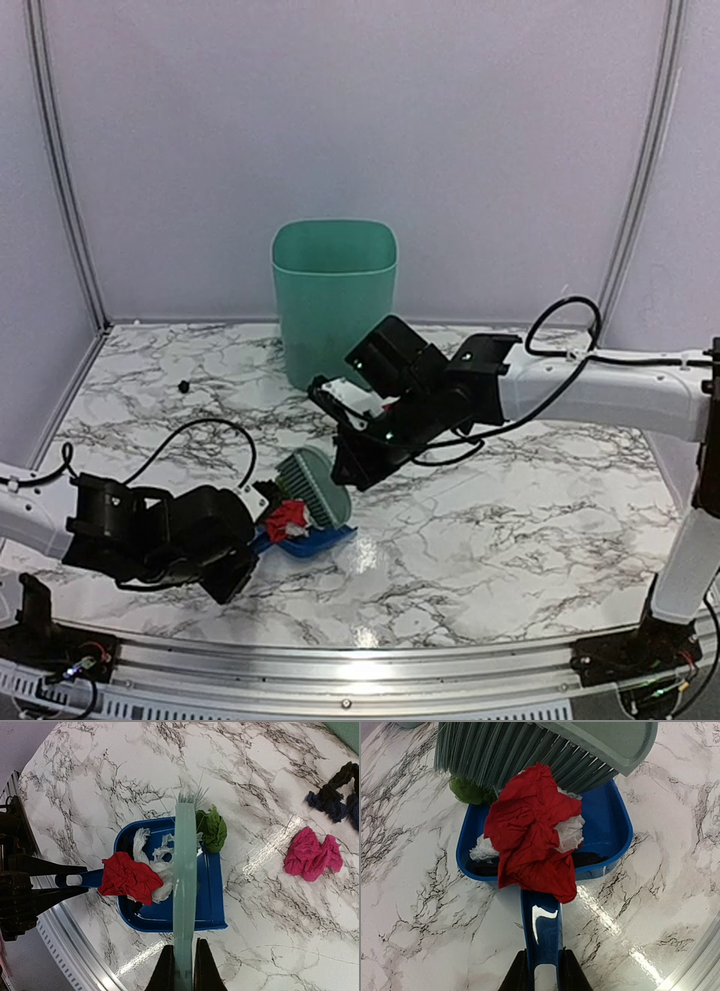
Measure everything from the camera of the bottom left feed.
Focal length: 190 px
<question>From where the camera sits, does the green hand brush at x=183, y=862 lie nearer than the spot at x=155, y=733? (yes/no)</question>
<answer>yes</answer>
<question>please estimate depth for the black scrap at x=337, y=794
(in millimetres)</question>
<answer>154</answer>
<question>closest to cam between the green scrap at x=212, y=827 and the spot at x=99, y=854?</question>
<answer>green scrap at x=212, y=827</answer>
